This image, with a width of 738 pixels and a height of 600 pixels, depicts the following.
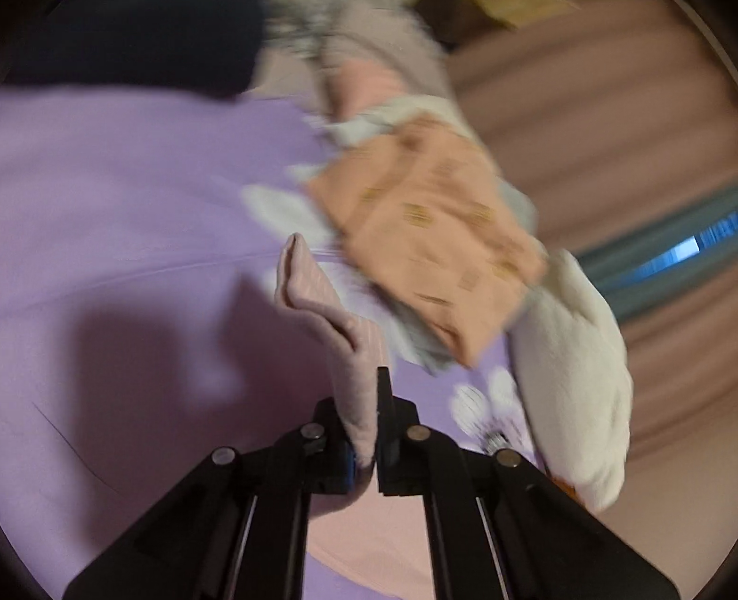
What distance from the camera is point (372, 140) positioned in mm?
231

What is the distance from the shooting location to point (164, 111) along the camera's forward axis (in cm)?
14.4

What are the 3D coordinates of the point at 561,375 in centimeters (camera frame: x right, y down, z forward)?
(26.8, 10.4, 32.9)

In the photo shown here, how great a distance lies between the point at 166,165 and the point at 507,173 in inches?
43.45

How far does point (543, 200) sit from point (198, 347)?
114.1cm

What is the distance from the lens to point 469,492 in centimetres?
5.0

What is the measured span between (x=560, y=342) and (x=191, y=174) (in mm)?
446

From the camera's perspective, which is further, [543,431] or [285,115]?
[543,431]

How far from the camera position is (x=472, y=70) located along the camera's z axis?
831 mm

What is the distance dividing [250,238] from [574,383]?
42.0 cm

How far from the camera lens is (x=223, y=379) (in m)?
0.137

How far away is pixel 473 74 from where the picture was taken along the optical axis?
836 mm

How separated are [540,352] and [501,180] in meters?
0.242

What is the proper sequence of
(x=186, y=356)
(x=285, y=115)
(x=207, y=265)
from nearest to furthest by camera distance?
1. (x=186, y=356)
2. (x=207, y=265)
3. (x=285, y=115)

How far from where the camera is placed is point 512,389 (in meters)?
0.371

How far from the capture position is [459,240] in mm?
266

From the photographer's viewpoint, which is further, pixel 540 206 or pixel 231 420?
pixel 540 206

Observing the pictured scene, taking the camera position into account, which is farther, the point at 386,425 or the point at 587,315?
the point at 587,315

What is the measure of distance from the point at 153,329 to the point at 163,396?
3.4 cm

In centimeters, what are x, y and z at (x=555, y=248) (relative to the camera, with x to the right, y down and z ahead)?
(71.3, -19.9, 93.1)

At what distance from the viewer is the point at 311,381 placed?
0.597ft

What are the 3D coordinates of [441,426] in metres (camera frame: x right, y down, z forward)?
(0.078, 0.137, 0.285)

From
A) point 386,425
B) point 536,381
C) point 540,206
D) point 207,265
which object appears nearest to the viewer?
point 386,425
